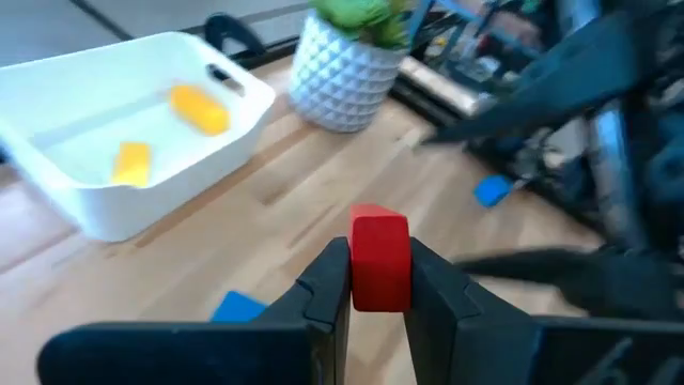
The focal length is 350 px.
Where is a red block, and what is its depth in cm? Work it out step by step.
Pixel: (378, 234)
Edge pixels: (351, 258), (410, 258)
Size in pixels = 410 − 351 = 59 px
Physical size ≈ 1.6 cm
Distance from the camera = focal length × physical size ÷ size in pixels = 350 × 1.6 ÷ 59 = 9.5 cm
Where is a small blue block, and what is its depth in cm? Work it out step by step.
Pixel: (493, 188)
Edge pixels: (479, 202), (503, 178)
Size in pixels = √((503 − 479)² + (202 − 178)²) = 34 px
Physical size ≈ 4.7 cm
Distance from the camera = focal length × physical size ÷ size in pixels = 350 × 4.7 ÷ 34 = 48.4 cm
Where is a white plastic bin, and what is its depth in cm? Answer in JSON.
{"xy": [83, 101], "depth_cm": 32.5}
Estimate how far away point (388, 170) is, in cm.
46.6
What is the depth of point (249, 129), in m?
0.338
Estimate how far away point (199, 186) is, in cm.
33.0
